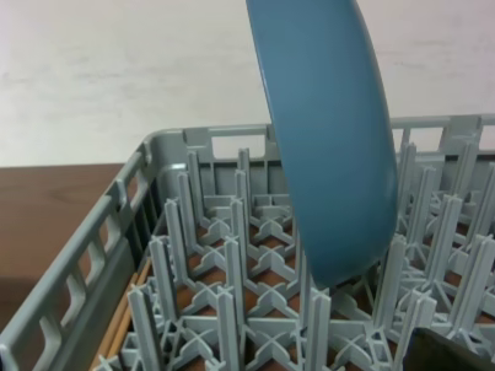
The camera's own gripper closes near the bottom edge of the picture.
horizontal and vertical TCP correction for the blue plate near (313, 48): 0.046 meters to the right, 0.067 meters up.
camera depth of the blue plate: 0.165 meters.
